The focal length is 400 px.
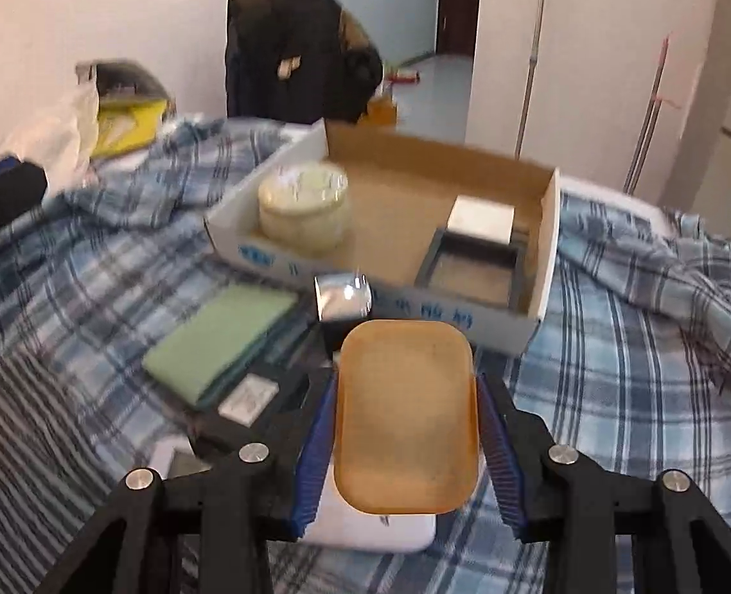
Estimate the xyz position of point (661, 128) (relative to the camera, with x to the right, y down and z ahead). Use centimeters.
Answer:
(115.2, -65.9, 112.4)

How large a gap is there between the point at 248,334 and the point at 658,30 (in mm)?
1643

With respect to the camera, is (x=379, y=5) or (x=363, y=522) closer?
(x=363, y=522)

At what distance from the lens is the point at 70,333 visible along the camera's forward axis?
249 mm

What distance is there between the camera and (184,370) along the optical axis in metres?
0.210

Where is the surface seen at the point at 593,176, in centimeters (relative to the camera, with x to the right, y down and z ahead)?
(97.0, -51.0, 143.0)

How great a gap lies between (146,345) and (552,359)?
27.0cm

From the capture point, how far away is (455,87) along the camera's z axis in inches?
112.28

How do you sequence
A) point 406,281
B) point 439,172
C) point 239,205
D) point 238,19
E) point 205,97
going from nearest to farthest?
point 406,281, point 239,205, point 439,172, point 238,19, point 205,97

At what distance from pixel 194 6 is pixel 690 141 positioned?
2217 millimetres

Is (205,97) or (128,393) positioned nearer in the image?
(128,393)

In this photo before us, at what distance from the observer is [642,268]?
0.251 meters

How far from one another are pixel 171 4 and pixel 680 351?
2.079 meters

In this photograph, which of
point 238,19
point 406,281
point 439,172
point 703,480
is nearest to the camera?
point 703,480

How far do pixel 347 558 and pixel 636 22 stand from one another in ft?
5.536

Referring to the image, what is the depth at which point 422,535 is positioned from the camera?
14.9 cm

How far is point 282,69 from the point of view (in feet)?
4.264

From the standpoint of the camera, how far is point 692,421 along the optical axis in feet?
0.588

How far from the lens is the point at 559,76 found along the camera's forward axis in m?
1.253

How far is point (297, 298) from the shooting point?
0.250m

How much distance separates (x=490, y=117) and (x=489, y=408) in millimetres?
1730

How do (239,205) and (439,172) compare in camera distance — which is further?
(439,172)

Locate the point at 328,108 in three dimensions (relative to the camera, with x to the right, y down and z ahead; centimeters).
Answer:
(-15.4, -72.2, 139.7)
